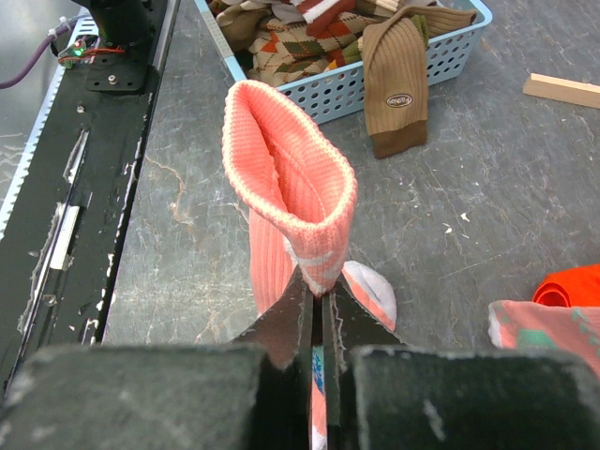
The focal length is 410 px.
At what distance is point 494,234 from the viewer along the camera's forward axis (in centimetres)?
40.6

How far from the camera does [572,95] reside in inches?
18.63

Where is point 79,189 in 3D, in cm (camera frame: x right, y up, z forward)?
(-23.4, 3.7, 44.3)

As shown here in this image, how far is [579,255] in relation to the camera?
0.392 m

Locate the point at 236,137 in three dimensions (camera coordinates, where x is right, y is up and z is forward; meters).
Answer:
(-0.016, 0.023, 0.108)

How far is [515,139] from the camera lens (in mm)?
461

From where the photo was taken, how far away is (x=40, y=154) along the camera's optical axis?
465mm

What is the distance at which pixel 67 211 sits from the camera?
431 millimetres

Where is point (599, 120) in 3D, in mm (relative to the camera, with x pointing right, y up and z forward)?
(366, 128, 470)

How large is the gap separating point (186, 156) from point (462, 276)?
0.323 metres

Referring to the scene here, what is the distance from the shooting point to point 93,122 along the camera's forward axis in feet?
1.592

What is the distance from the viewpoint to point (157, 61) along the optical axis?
1.744 ft

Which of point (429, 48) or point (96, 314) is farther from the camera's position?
point (429, 48)

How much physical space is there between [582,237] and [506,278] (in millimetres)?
101

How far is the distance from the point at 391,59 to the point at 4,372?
1.487ft

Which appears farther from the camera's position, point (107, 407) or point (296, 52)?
point (296, 52)

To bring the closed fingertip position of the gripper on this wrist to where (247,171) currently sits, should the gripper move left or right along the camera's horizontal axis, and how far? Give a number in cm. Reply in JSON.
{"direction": "left", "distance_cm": 2.1}

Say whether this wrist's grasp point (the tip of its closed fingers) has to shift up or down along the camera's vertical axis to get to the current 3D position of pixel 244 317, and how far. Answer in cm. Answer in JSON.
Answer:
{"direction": "down", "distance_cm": 6.8}

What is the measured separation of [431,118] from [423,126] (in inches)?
1.60

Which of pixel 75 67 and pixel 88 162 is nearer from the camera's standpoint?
pixel 88 162

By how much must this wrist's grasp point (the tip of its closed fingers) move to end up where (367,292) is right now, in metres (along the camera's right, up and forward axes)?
(0.053, -0.043, 0.214)

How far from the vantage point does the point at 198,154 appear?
0.464m

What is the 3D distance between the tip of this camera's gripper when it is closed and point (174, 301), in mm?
273

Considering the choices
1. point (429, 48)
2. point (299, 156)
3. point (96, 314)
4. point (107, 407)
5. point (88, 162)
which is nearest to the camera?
point (107, 407)

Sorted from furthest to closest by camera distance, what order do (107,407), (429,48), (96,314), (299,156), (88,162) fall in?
1. (88,162)
2. (429,48)
3. (96,314)
4. (299,156)
5. (107,407)

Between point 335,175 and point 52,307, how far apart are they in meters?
0.376

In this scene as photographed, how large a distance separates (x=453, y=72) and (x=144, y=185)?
0.390 meters
